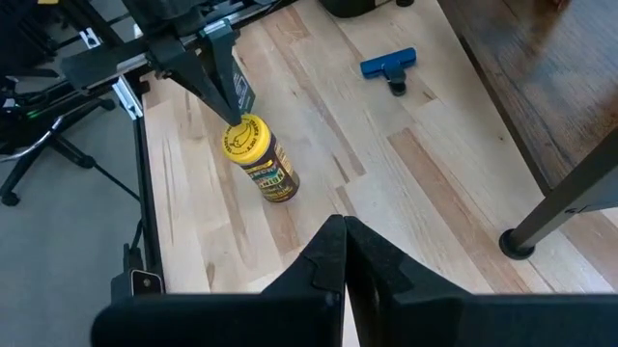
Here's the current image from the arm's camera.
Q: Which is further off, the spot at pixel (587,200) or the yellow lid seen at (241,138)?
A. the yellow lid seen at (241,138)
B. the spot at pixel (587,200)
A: A
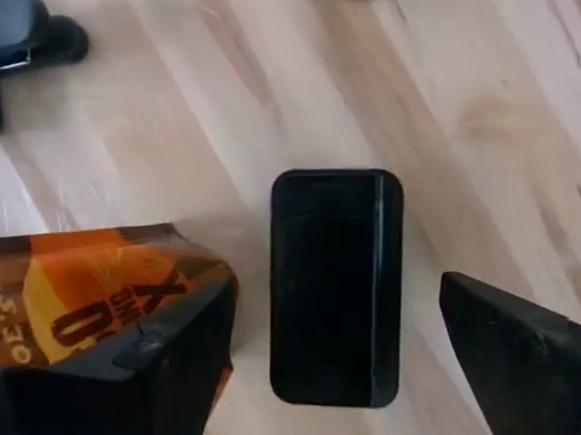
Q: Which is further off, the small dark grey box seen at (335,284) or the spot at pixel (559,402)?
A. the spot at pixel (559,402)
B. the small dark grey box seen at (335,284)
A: B
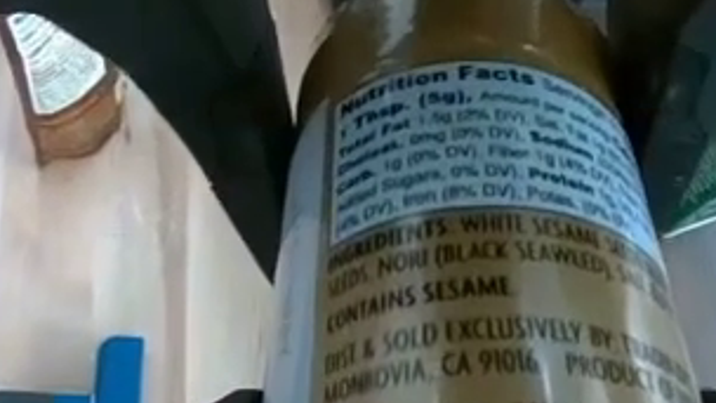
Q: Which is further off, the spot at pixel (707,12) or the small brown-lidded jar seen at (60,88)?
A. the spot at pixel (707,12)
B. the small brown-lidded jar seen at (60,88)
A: B
